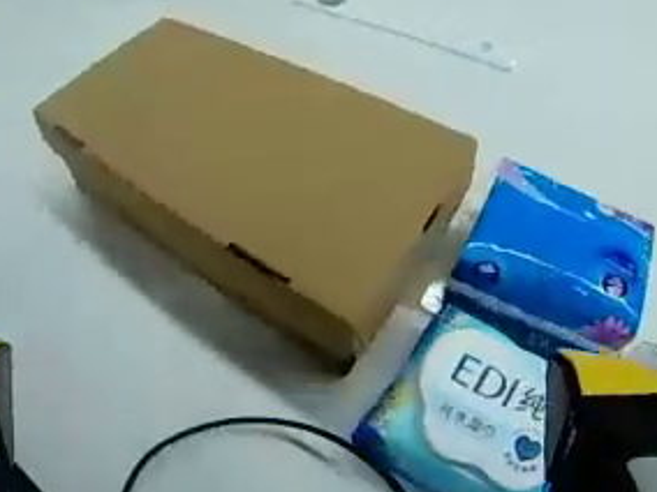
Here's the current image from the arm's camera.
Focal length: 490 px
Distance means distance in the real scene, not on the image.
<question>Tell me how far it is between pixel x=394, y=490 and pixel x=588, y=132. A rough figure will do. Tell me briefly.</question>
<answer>Around 38cm.</answer>
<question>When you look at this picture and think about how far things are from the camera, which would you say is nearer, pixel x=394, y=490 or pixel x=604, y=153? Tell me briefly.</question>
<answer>The closer one is pixel x=394, y=490.</answer>
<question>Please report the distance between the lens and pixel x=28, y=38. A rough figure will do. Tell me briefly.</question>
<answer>Close to 54cm.</answer>
